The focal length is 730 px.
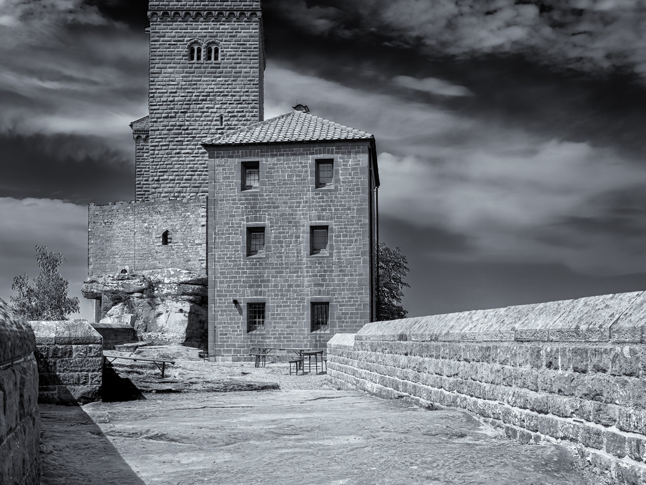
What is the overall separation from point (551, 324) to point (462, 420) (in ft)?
6.31

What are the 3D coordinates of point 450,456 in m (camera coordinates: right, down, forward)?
(1.00, 1.68, 5.70)

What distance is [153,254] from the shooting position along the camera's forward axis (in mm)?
33360

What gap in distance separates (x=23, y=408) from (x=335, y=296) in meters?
24.2

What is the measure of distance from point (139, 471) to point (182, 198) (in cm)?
2915

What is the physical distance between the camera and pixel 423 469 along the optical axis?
17.4 feet

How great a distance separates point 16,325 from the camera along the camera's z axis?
3.84m

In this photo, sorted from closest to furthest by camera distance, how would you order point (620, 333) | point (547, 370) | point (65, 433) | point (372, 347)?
point (620, 333) < point (547, 370) < point (65, 433) < point (372, 347)

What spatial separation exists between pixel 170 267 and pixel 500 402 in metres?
27.5

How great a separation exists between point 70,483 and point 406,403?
6.16 meters

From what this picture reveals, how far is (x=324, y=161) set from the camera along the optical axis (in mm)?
28664

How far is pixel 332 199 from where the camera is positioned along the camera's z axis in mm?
28433

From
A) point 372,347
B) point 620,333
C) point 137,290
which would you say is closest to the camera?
point 620,333

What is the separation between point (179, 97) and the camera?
34.4 meters

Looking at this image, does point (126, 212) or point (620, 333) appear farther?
point (126, 212)

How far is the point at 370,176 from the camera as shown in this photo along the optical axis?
2903cm

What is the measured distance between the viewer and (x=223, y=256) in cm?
2859

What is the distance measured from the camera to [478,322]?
8.38 metres

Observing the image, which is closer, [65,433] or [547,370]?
[547,370]

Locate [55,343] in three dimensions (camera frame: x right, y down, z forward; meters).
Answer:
(-3.73, 1.40, 10.03)

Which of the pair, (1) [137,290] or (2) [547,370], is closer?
(2) [547,370]

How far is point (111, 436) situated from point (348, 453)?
8.68 ft

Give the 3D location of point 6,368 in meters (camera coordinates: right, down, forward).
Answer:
(-1.47, 0.58, 3.33)
